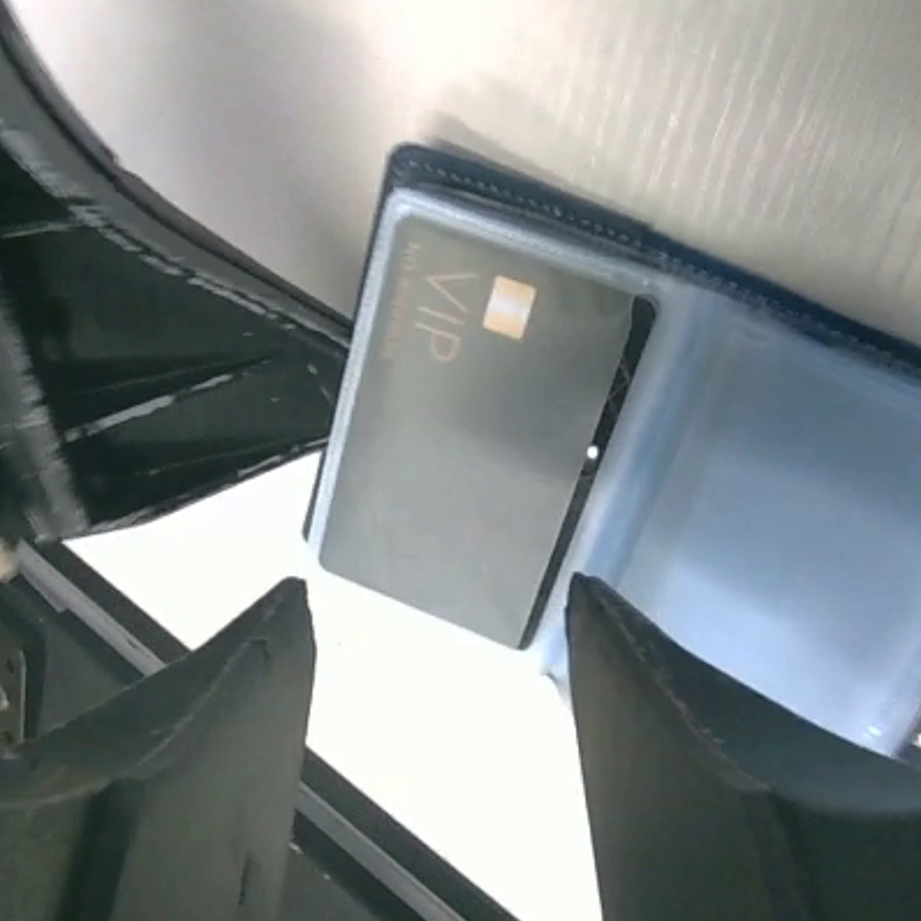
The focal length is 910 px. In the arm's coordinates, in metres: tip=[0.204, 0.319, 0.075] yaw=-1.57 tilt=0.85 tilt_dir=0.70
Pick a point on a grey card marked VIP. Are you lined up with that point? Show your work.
Grey card marked VIP: pixel (482, 420)
Where the gripper would land if lowered vertically: (566, 505)
Gap right in the image ≈ -0.018 m
Gap up in the image ≈ 0.017 m
Image right, in the arm's axes = (cos(yaw), sin(yaw)) = (cos(-1.57), sin(-1.57)) = (0.001, -1.000)
Image up, in the arm's axes = (-sin(yaw), cos(yaw)) = (1.000, 0.001)
Move = gap right * image right + gap up * image up = -0.018 * (0.001, -1.000) + 0.017 * (1.000, 0.001) = (0.017, 0.018) m
Target = tip + move = (0.204, 0.319) + (0.017, 0.018) = (0.221, 0.337) m
Length of the move = sqrt(0.017^2 + 0.018^2) = 0.025 m
Lined up (within 0.02 m)? 0.025 >= 0.02, so no
